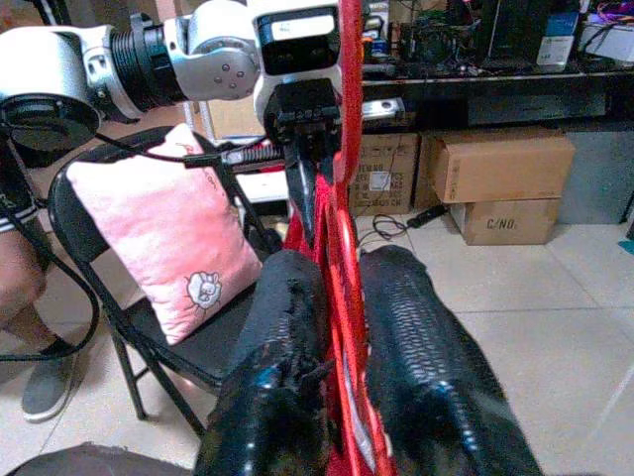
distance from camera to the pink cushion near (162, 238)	30.7 inches
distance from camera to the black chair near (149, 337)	33.0 inches
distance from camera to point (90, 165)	30.1 inches
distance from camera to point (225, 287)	34.0 inches
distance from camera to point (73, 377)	47.5 inches
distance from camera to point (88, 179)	29.4 inches
